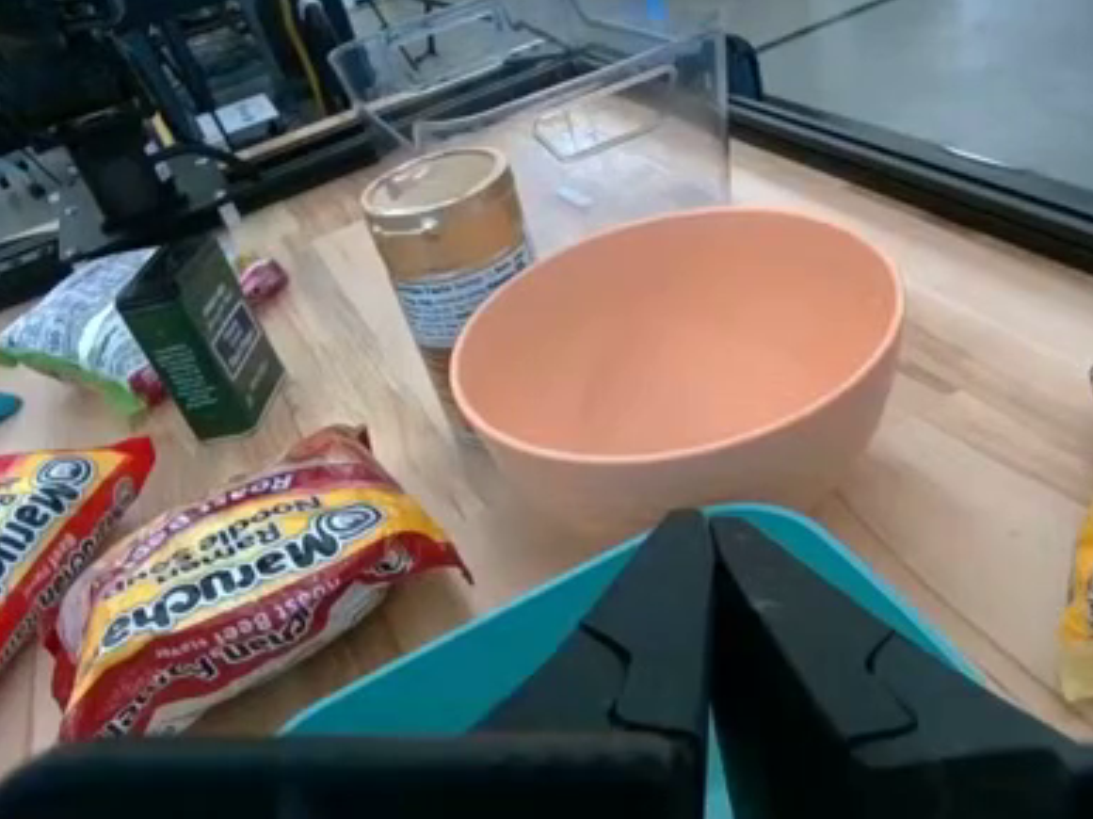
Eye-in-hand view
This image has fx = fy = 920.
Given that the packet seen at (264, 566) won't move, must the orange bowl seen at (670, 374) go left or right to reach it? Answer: Left
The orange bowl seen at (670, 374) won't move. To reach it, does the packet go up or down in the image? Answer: Up
